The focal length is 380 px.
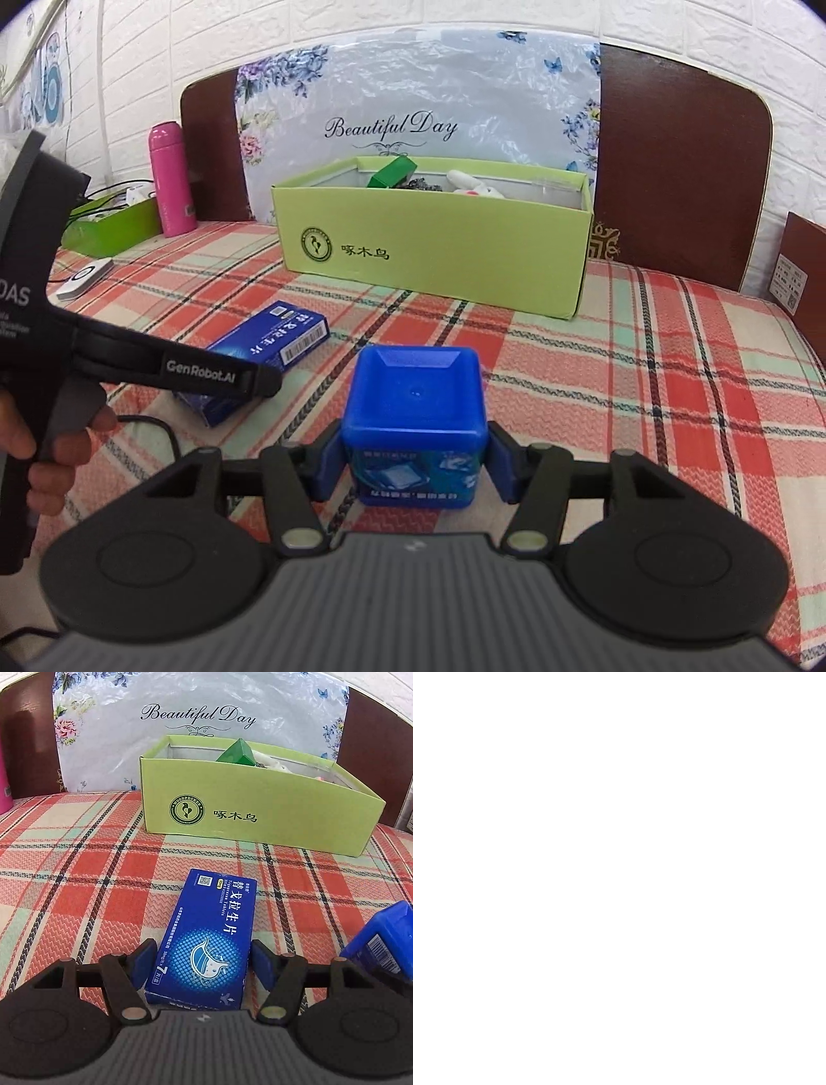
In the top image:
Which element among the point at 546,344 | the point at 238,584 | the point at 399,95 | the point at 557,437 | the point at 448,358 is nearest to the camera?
the point at 238,584

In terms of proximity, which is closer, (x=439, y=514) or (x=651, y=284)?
(x=439, y=514)

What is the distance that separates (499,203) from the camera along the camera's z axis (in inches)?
9.92

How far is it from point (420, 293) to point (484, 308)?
56 mm

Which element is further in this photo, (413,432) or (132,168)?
(132,168)

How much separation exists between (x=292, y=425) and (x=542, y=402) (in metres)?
0.146

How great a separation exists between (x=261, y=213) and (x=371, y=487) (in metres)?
0.530

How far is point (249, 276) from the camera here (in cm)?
36.1

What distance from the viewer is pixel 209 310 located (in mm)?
315

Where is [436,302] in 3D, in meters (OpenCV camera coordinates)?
(0.017, -0.025, 0.310)

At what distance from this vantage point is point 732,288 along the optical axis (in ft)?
1.103

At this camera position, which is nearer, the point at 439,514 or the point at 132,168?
the point at 439,514

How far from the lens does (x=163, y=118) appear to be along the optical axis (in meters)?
0.536

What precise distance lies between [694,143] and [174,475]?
47.0 centimetres

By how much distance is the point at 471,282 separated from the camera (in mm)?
298

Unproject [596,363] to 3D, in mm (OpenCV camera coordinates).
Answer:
(125, 20, 242)

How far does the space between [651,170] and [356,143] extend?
13.65 inches

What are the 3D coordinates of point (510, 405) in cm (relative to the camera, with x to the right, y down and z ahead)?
(5.5, 4.1, 21.5)

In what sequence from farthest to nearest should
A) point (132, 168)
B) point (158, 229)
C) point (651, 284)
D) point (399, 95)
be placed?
point (132, 168) > point (158, 229) > point (399, 95) > point (651, 284)

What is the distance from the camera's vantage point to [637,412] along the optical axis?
204mm

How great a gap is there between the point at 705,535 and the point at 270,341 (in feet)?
0.805

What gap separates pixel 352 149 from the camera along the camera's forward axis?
1.437 feet

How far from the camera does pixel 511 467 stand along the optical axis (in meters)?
0.095
